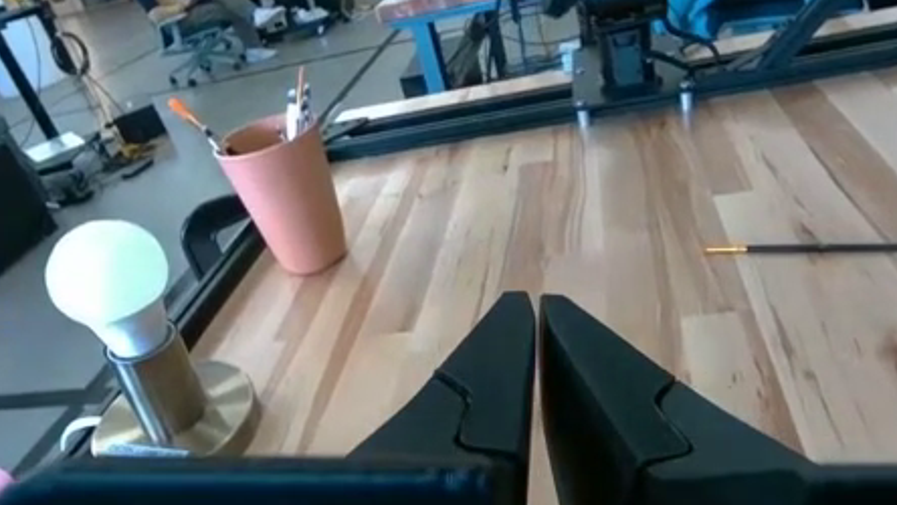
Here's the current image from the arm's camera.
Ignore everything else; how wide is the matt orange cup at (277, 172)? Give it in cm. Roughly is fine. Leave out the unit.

7

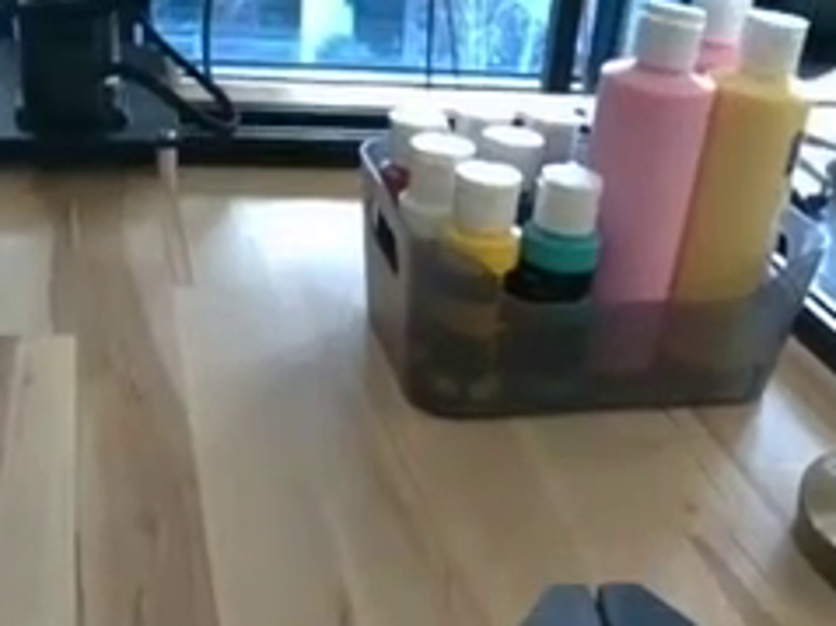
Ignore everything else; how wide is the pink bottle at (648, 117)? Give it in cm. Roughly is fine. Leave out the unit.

5

